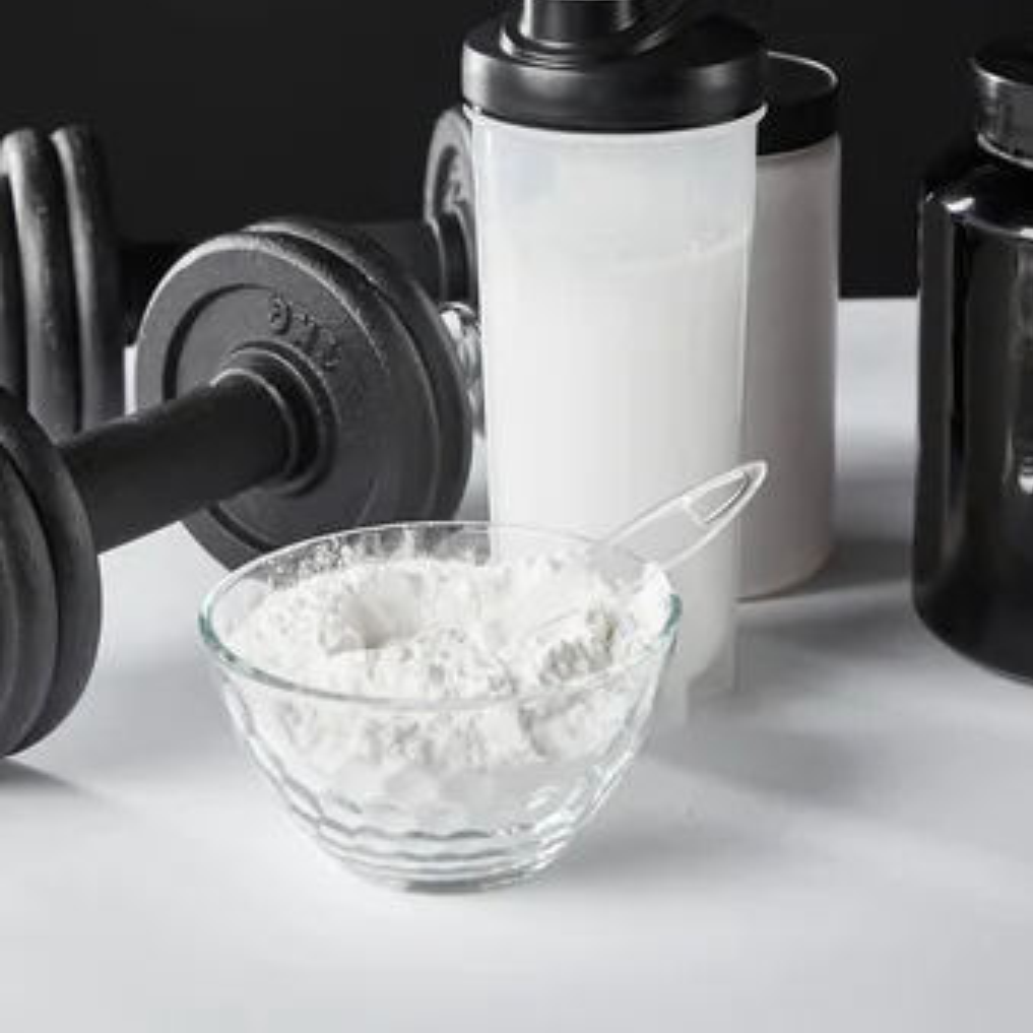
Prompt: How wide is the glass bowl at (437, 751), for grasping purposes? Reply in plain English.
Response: Probably around 10.9 centimeters.

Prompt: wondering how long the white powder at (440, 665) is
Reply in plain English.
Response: Roughly 11.2 centimeters at its longest.

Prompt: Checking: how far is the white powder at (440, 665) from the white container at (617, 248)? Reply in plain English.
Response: Close to 14.1 centimeters.

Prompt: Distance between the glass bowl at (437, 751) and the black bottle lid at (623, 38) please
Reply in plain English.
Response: Just about 20.8 centimeters.

